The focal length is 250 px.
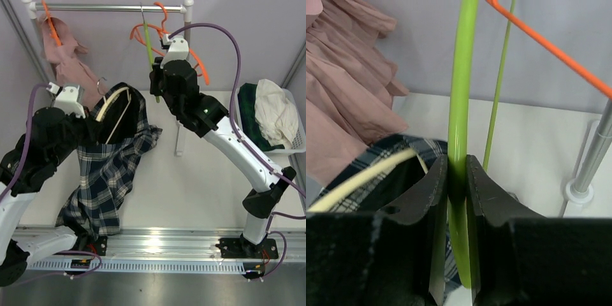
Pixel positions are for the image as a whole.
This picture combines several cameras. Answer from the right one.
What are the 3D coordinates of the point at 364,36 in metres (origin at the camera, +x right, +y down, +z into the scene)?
(-0.183, -0.228, 0.481)

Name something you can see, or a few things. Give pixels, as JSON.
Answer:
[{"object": "orange hanger", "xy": [568, 63]}, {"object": "green hanger", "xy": [462, 76]}]

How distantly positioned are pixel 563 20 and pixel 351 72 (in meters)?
0.37

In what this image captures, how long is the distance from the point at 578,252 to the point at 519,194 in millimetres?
574

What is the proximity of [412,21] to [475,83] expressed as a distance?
0.20 m

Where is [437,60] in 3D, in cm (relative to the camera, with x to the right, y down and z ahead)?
(-5.1, -22.7, 60.5)

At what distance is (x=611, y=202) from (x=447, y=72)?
48.6 centimetres

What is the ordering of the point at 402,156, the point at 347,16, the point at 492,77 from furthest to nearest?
the point at 492,77
the point at 347,16
the point at 402,156

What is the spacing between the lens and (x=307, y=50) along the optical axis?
32.9 cm

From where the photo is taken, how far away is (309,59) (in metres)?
0.32

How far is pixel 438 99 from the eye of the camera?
80.6cm

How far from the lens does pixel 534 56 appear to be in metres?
0.51

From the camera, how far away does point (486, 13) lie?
463mm

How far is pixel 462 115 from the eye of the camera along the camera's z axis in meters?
0.14

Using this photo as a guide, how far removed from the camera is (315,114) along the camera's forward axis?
1.024 feet

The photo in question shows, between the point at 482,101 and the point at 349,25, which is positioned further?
the point at 482,101

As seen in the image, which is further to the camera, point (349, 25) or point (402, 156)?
point (349, 25)

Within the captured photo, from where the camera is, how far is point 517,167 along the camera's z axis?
631 millimetres
